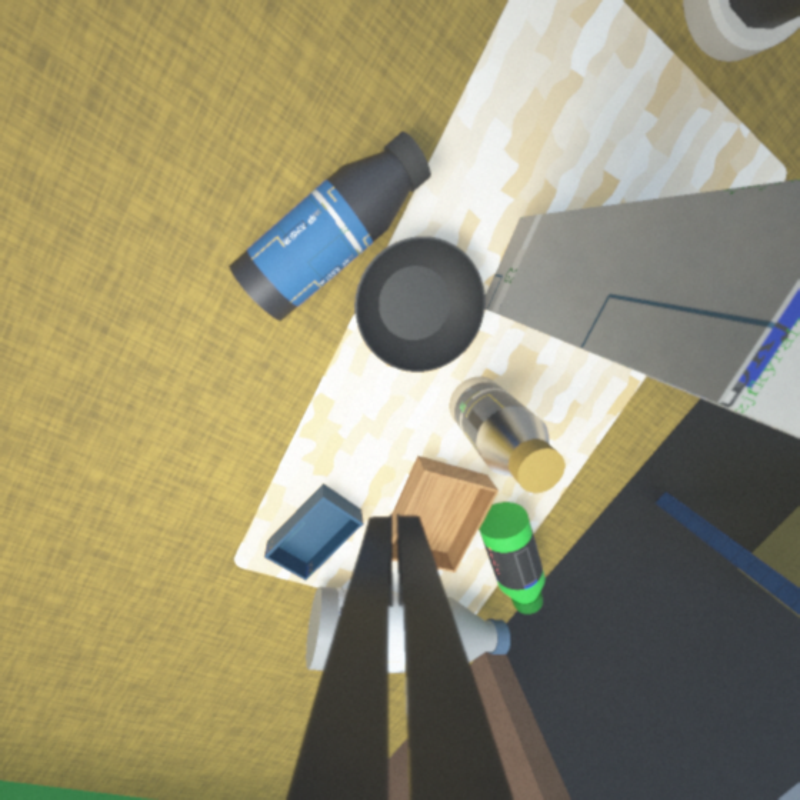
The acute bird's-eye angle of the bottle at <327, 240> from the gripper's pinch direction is 37°.
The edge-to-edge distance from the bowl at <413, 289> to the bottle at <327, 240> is 0.3 inches.
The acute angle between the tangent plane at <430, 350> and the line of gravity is 47°.
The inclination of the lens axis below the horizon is 67°.
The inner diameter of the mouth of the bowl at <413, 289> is 3.5 inches.
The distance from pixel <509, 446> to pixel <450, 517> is 5.9 inches.
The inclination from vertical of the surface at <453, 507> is 90°.
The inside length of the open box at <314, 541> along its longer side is 2.7 inches.
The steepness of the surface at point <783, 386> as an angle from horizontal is 0°.
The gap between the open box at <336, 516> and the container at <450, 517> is 1.1 inches.
